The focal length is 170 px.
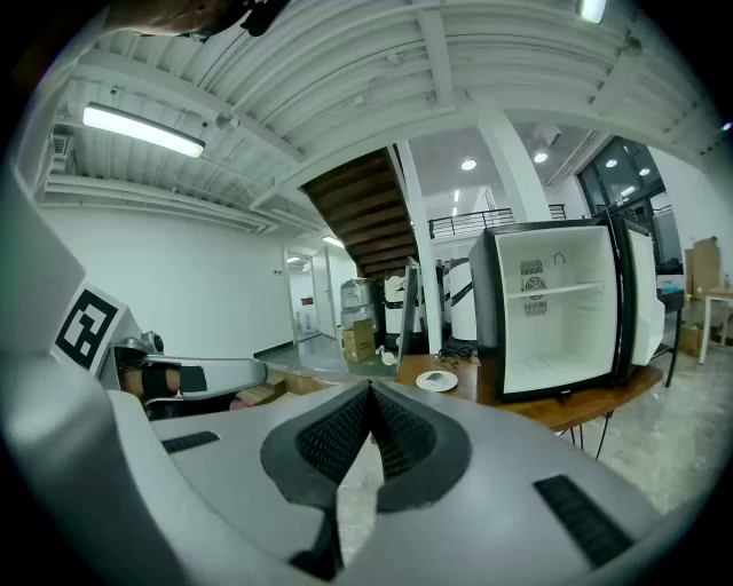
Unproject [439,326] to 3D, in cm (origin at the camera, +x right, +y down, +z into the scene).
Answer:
(78.6, 33.1, 178.3)

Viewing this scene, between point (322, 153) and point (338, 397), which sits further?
point (322, 153)

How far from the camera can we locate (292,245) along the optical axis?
461.1 centimetres

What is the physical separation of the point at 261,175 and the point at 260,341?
133.65 inches

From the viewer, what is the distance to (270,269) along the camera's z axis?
397.4cm

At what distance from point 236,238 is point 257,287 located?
1.20m

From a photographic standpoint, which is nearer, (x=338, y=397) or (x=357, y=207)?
(x=338, y=397)

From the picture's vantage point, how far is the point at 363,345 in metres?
2.79

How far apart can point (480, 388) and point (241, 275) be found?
4245mm

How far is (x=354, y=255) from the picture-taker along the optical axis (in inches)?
171.69

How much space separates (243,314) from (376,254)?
11.014 feet

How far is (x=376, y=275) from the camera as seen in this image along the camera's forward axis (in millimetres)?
4535

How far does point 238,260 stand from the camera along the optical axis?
322.8 cm

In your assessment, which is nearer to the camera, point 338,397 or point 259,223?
point 338,397

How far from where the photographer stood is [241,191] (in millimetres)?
2597

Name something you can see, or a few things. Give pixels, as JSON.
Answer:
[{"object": "fridge", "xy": [560, 325]}, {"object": "plate", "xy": [435, 379]}]

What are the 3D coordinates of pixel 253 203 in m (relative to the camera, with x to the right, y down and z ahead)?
(-2.143, -1.771, 2.710)

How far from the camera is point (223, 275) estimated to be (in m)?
2.91
